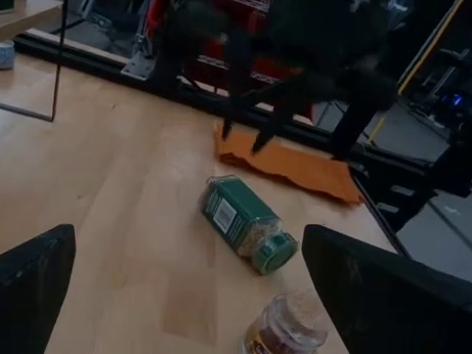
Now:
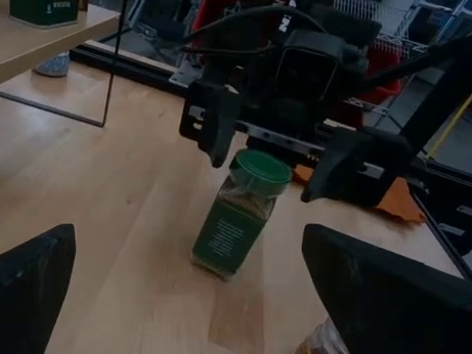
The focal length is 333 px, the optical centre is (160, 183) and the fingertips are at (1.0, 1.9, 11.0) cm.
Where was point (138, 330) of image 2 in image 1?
[92, 325]
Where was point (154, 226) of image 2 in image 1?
[105, 220]
